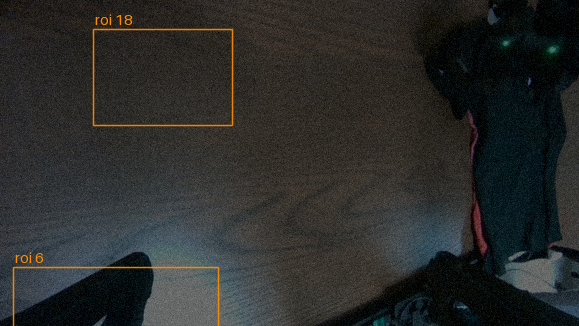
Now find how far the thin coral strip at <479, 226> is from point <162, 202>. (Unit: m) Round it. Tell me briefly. Around 0.62 m.
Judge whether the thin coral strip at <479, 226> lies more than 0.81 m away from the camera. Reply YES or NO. NO.
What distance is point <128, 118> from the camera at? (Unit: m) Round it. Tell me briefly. 0.29 m from the camera.
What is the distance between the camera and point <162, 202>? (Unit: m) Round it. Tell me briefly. The camera is 0.31 m from point <162, 202>.
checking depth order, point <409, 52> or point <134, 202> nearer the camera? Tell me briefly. That would be point <134, 202>.
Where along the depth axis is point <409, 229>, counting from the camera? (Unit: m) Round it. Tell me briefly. Depth: 0.52 m.
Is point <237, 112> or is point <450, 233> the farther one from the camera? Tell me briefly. Point <450, 233>, by depth.
